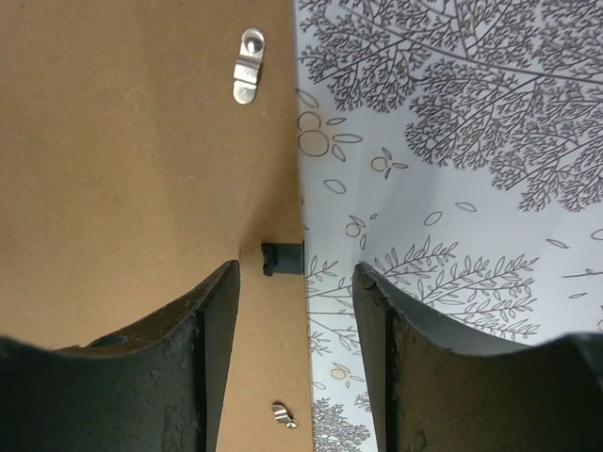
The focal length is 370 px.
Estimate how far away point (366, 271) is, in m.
0.129
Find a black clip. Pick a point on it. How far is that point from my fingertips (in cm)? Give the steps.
Where the fingertips would meet: at (294, 271), depth ≈ 14.9 cm
Black clip: at (284, 258), depth ≈ 15.7 cm
Ahead = object depth − fingertip depth = 15.7 − 14.9 = 0.8 cm
Right of the fingertips ≈ -0.5 cm
Down from the fingertips ≈ -0.4 cm
Straight-line distance = √(ahead² + right² + down²) = √(0.8² + (-0.5)² + (-0.4)²) = 1.0 cm
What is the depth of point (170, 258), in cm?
16.7
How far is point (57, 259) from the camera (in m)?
0.179
